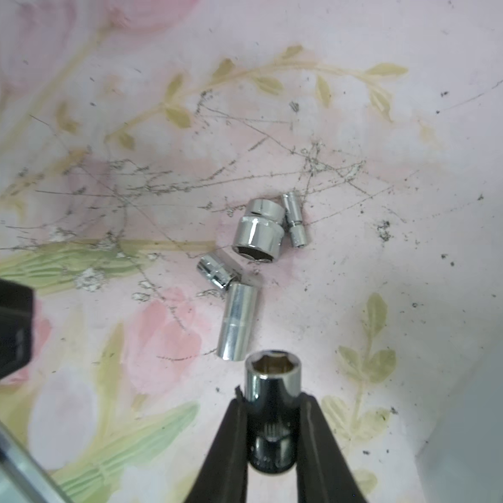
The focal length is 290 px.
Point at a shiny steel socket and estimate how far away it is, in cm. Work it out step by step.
Position in the image: (271, 367)
Edge pixels: (248, 411), (298, 412)
Apparent span = √((298 − 248)² + (412 − 411)²) = 50 px
Real span ≈ 1.4 cm
Distance = focal length × real span ÷ apparent span = 290 × 1.4 ÷ 50 = 8.1 cm
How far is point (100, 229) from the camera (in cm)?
23.7
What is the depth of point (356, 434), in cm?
17.6
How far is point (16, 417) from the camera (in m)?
0.223
